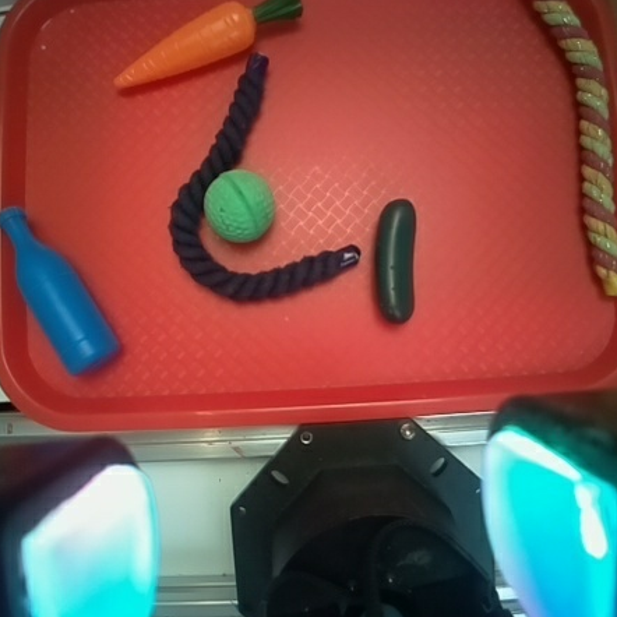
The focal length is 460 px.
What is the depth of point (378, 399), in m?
0.271
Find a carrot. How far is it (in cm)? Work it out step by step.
Location: (193, 42)
Edge pixels: (196, 18), (218, 62)
Apparent span = √((218 - 196)² + (62 - 18)²) = 49 px
True span ≈ 2.9 cm
Depth = focal length × true span / apparent span = 460 × 2.9 / 49 = 27.2 cm
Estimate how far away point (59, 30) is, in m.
0.294
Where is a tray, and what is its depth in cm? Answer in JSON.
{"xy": [458, 129], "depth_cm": 29.8}
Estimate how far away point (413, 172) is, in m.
0.295
